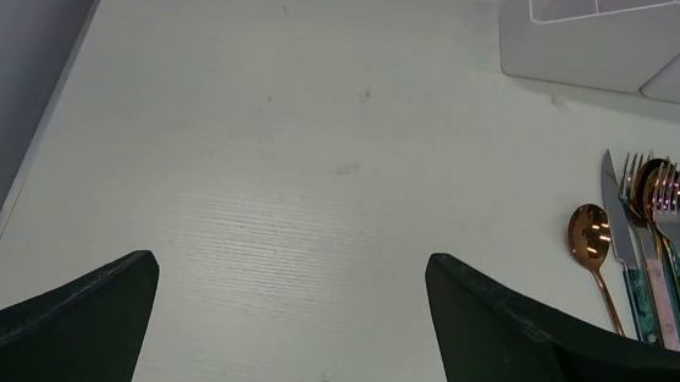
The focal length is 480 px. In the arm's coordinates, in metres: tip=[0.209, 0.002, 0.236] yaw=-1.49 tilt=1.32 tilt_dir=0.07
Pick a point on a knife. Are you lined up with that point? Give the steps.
Knife: pixel (637, 286)
Spot straight below the gripper: (281, 359)
Gap right in the image ≈ 0.292 m
Gap up in the image ≈ 0.061 m
Image right, in the arm's axes = (cos(yaw), sin(yaw)) = (cos(-1.49), sin(-1.49)) = (0.081, -0.997)
Image up, in the arm's axes = (-sin(yaw), cos(yaw)) = (0.997, 0.081)
Move = gap right × image right + gap up × image up = 0.292 × (0.081, -0.997) + 0.061 × (0.997, 0.081) = (0.084, -0.286) m
New position = tip + move = (0.209, 0.002) + (0.084, -0.286) = (0.293, -0.284) m
Distance to move = √(0.084² + (-0.286)²) = 0.298 m
Lined up (within 0.02 m)? 0.298 ≥ 0.02, so no
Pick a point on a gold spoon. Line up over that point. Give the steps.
Gold spoon: pixel (589, 237)
Spot straight below the gripper: (281, 359)
Gap right in the image ≈ 0.250 m
Gap up in the image ≈ 0.096 m
Image right, in the arm's axes = (cos(yaw), sin(yaw)) = (cos(-1.49), sin(-1.49)) = (0.081, -0.997)
Image up, in the arm's axes = (-sin(yaw), cos(yaw)) = (0.997, 0.081)
Move = gap right × image right + gap up × image up = 0.250 × (0.081, -0.997) + 0.096 × (0.997, 0.081) = (0.116, -0.241) m
New position = tip + move = (0.209, 0.002) + (0.116, -0.241) = (0.325, -0.239) m
Distance to move = √(0.116² + (-0.241)²) = 0.267 m
Lined up to begin with (within 0.02 m)? 0.267 ≥ 0.02, so no
